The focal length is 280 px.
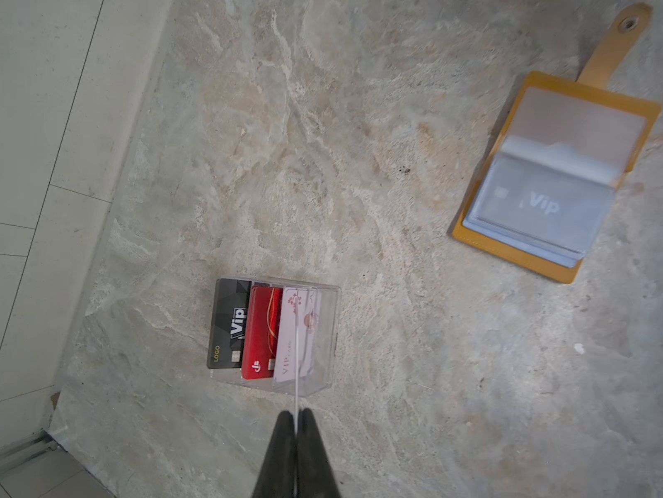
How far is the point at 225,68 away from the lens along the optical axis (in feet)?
1.24

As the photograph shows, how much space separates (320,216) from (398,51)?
0.19 metres

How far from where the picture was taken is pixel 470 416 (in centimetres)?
28.3

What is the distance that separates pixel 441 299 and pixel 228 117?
33.8cm

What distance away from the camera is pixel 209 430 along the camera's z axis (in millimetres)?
327

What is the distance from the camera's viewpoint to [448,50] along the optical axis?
1.065 feet

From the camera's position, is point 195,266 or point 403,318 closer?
point 403,318

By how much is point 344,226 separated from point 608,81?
260mm

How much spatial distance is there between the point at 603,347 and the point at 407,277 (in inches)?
6.62

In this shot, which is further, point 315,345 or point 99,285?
point 99,285

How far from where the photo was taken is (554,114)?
0.956 feet

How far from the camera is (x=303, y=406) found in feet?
1.02

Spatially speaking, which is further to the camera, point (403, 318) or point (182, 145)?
point (182, 145)

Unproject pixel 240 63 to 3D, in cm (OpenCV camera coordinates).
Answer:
(-12.5, -23.2, 37.2)

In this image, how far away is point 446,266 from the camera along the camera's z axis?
30.2cm

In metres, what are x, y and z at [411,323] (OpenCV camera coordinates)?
(0.081, 0.075, 0.301)

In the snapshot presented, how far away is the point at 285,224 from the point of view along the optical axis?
0.34 m

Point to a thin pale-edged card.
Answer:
(296, 370)
